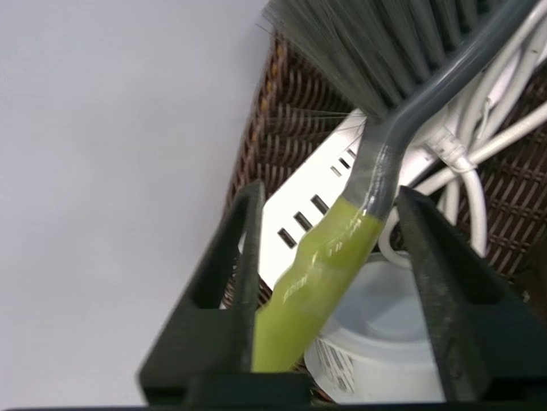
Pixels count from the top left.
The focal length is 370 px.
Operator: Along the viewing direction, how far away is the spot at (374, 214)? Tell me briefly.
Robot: Depth: 14.7 centimeters.
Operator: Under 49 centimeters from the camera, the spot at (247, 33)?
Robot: yes
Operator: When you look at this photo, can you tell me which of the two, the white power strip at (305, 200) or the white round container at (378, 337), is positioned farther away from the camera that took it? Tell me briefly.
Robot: Farther: the white power strip
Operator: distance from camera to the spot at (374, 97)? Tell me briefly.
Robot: 14.2 centimeters, roughly.
